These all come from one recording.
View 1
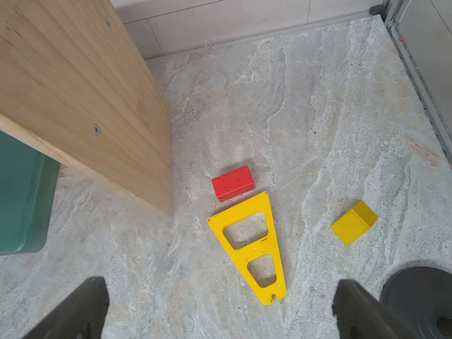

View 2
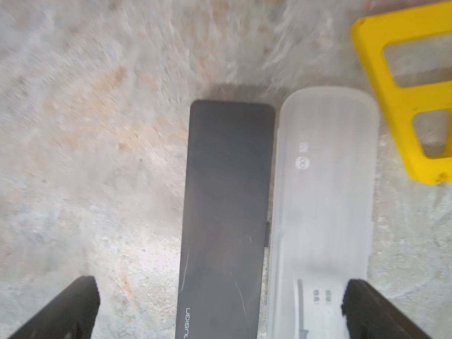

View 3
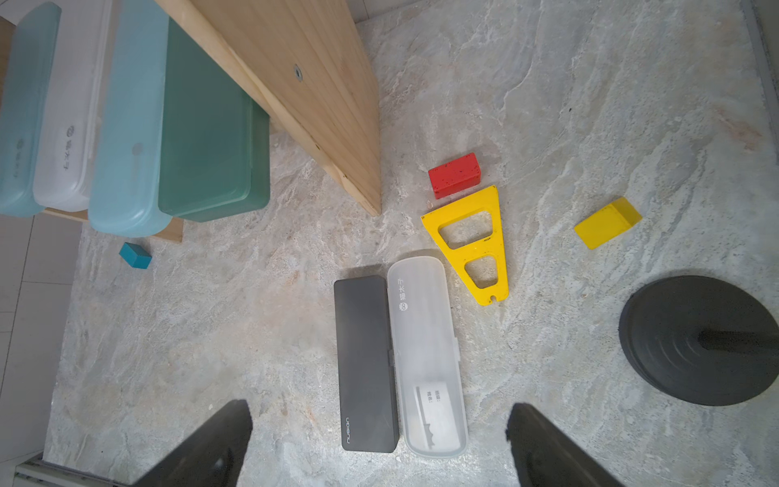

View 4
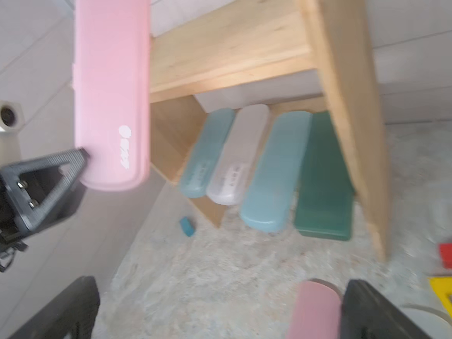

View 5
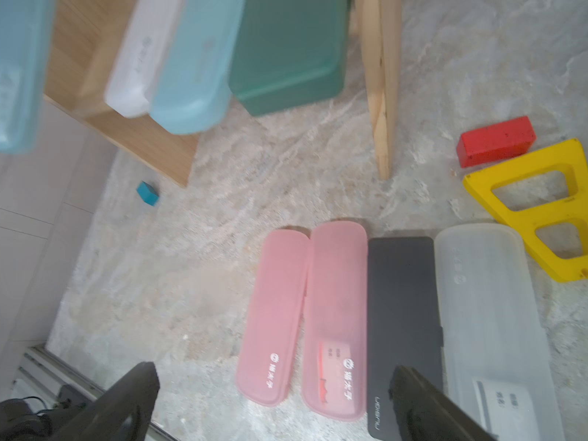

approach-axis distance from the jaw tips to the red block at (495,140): 22.2 centimetres.
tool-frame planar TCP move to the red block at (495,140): 24.1 centimetres right, 5.2 centimetres up.
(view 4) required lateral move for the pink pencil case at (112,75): Left.
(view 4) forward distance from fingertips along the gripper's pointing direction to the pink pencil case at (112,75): 19.8 centimetres.
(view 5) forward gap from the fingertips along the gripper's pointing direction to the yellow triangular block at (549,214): 16.8 centimetres.
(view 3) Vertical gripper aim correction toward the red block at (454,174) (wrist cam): Up.
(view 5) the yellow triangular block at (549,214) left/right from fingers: 27.3 centimetres right.
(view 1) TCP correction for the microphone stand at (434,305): 24.4 centimetres right, 20.0 centimetres down.
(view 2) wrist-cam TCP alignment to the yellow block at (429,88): 15.7 centimetres right, 3.4 centimetres up.
